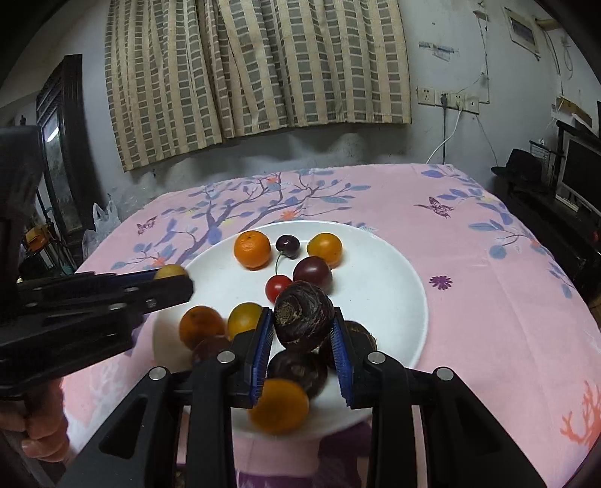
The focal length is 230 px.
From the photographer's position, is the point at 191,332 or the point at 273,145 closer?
the point at 191,332

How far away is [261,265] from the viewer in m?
0.28

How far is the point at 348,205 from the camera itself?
0.39 metres

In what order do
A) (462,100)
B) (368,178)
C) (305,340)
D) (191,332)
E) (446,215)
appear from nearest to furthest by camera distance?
(305,340)
(191,332)
(446,215)
(368,178)
(462,100)

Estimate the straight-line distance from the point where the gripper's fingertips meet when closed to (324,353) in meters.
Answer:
0.04

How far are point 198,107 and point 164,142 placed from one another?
0.35m

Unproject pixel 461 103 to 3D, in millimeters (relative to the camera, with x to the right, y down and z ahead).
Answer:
(726, -699, 692)

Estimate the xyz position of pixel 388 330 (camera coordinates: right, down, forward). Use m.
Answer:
(0.075, 0.064, 0.182)

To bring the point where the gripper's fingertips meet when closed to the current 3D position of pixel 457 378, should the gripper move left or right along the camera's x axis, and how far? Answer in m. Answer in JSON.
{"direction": "right", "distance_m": 0.054}

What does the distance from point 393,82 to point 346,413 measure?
3.124 ft

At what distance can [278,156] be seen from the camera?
38.13 inches

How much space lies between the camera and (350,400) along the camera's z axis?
0.225ft

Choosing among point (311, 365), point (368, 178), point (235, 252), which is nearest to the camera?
point (311, 365)

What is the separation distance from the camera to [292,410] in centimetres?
10.7

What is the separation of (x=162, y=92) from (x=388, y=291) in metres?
1.24

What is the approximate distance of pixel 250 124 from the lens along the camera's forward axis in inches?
31.99

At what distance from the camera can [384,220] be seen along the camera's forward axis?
341mm

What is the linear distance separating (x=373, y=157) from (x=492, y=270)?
84.9cm

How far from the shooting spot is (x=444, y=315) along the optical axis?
185 mm

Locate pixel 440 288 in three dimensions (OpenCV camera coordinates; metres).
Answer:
(0.146, 0.035, 0.212)

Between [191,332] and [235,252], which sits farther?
[235,252]

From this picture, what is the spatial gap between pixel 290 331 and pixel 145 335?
209mm

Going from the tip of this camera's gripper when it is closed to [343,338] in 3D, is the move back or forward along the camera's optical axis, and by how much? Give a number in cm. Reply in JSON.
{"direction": "back", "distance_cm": 3.7}

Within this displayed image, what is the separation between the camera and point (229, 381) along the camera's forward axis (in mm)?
69

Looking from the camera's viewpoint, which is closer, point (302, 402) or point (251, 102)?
point (302, 402)

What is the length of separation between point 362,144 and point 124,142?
1221mm

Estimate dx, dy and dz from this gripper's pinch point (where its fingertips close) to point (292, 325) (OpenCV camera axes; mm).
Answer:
(-6, -3, -22)
